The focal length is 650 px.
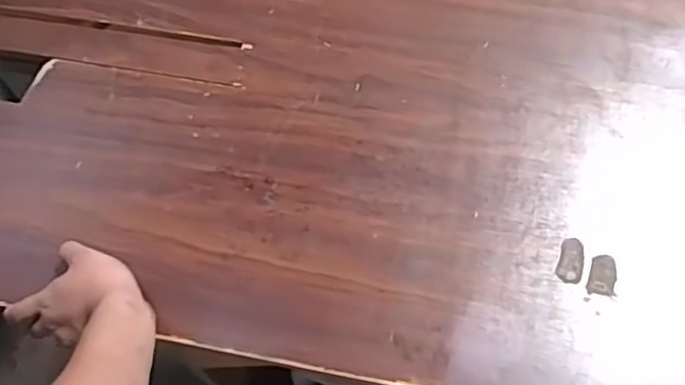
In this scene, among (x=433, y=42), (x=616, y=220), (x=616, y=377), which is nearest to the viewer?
(x=616, y=377)

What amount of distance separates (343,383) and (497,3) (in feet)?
1.91

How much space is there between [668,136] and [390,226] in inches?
12.31

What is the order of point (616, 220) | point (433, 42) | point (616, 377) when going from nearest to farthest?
point (616, 377)
point (616, 220)
point (433, 42)

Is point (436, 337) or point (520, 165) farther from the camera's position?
point (520, 165)

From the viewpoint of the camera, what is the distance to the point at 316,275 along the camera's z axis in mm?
625

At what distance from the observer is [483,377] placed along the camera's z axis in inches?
22.78

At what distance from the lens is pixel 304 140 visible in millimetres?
694

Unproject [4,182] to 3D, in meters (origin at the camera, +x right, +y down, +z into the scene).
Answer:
(-0.354, -0.010, 0.684)

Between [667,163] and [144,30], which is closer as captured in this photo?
[667,163]

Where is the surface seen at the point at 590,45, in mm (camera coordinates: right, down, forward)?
(279, -166, 733)

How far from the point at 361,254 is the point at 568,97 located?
0.29 m

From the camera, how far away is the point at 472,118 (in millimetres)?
698

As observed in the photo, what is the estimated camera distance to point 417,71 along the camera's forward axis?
2.406 feet

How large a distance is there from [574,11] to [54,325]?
2.115ft

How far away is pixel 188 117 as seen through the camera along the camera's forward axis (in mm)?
717

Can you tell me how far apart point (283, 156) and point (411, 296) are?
7.89 inches

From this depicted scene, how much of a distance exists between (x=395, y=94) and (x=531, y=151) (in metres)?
0.16

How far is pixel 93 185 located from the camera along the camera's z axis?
2.218 feet

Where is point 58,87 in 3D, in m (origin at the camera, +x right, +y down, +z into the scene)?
(-0.320, -0.118, 0.735)

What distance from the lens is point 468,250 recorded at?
0.63 m

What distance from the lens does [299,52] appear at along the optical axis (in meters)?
0.75
